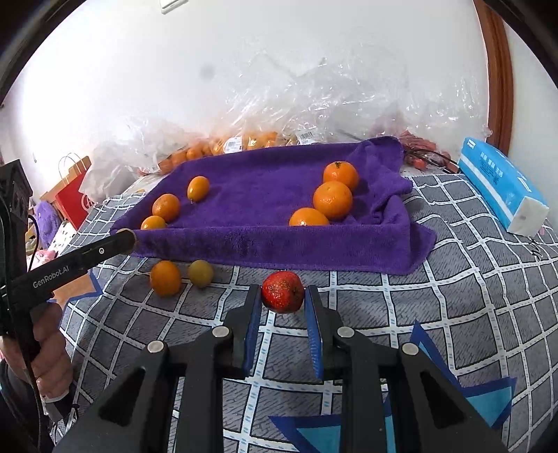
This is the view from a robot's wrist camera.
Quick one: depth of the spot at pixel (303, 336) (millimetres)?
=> Somewhere near 132 mm.
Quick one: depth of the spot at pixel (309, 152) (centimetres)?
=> It's roughly 31.5 cm from the lens.
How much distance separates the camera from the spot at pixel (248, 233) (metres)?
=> The camera is 0.171 m from the spot at pixel (248, 233).
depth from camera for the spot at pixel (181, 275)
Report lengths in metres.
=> Approximately 0.191 m.
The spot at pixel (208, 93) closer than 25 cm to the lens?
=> no
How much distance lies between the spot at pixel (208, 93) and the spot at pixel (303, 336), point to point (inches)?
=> Close to 22.2 in.
